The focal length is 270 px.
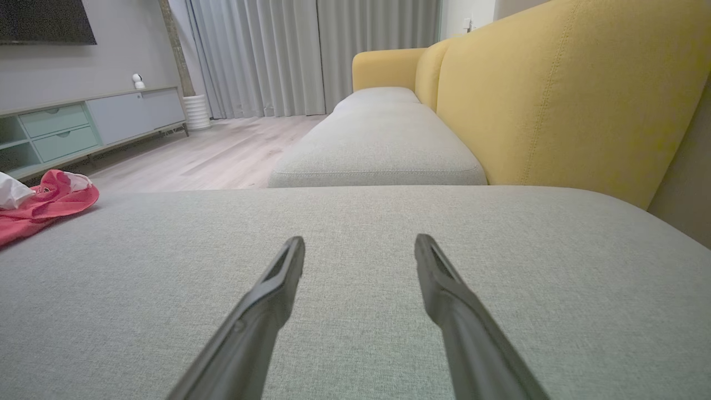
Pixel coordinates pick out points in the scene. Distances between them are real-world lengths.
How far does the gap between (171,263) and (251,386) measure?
0.924ft

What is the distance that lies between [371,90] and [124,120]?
205.9 centimetres

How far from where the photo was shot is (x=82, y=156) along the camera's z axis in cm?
202.2

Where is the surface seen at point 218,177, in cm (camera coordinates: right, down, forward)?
(-85.7, -28.0, 170.1)

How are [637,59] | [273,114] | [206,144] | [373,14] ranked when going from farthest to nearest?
1. [273,114]
2. [373,14]
3. [206,144]
4. [637,59]

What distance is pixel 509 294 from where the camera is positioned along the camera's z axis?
23.1 centimetres

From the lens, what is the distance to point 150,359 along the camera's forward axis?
0.649 feet

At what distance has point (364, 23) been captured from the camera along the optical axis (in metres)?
3.177

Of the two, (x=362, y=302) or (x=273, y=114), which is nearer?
(x=362, y=302)

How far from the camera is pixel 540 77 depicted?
0.495 m

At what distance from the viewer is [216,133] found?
298.0 cm

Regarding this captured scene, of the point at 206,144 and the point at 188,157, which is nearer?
the point at 188,157

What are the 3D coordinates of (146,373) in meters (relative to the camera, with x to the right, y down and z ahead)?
(-0.149, 0.108, 0.190)

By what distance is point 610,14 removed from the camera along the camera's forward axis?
16.59 inches

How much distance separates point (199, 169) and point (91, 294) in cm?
185.7

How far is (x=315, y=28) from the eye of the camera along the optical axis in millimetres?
3241

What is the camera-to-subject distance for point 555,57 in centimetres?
46.9

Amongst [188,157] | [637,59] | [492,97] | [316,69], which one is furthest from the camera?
[316,69]

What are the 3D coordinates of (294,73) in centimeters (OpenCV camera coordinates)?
(-79.8, -193.6, 353.2)

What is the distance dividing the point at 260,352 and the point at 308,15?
4006 mm

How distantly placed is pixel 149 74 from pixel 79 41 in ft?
2.538

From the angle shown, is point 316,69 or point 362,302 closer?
point 362,302

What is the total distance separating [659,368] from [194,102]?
12.639ft
